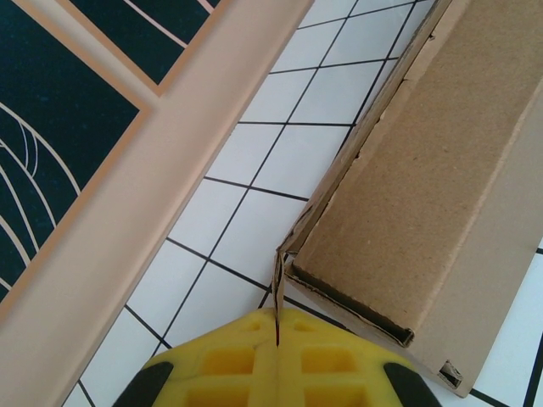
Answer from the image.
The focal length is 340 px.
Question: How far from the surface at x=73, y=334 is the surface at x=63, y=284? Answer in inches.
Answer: 3 inches

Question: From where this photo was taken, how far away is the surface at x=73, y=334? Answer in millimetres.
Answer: Estimated at 431 millimetres.

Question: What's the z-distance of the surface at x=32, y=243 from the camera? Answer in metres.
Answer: About 0.38 metres.

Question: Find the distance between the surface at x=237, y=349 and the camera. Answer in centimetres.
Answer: Depth: 7 centimetres.

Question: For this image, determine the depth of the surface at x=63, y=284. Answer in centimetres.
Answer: The depth is 41 centimetres.

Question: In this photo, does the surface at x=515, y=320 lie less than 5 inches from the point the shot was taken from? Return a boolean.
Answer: False

